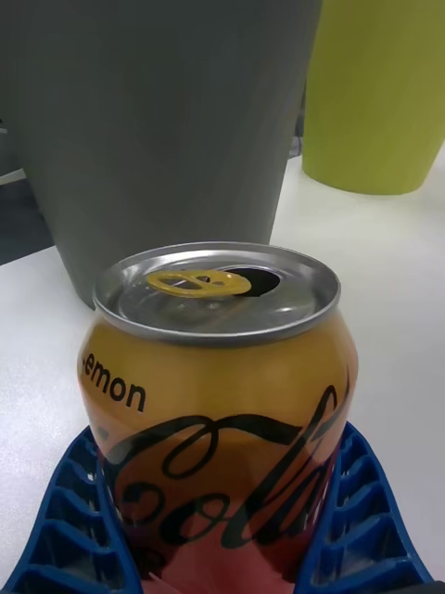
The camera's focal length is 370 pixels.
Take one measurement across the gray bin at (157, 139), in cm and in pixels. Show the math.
Real size ≈ 15.5 cm
Edge pixels: (17, 154), (287, 154)
Size in the image = 287 − 17 = 270 px
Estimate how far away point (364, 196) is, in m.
0.430
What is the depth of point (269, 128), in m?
0.191
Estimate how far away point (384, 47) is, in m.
0.331
